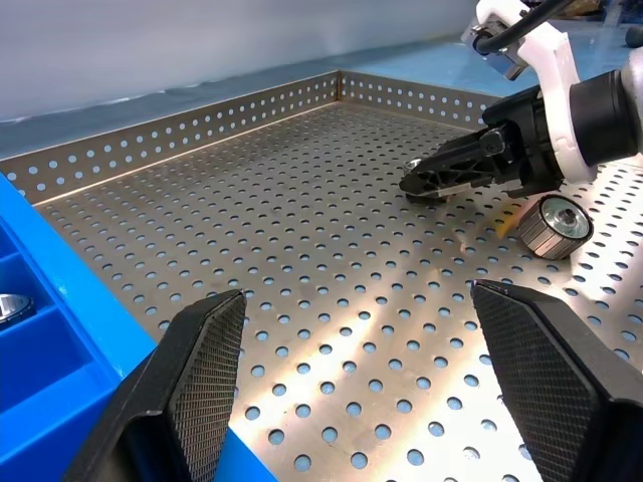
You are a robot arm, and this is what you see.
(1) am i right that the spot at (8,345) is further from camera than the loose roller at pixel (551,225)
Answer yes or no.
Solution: No
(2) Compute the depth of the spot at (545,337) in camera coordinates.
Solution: Approx. 0.073 m
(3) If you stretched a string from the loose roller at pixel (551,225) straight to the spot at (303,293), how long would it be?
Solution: Approx. 0.157 m
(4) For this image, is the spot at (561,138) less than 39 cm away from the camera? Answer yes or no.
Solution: Yes
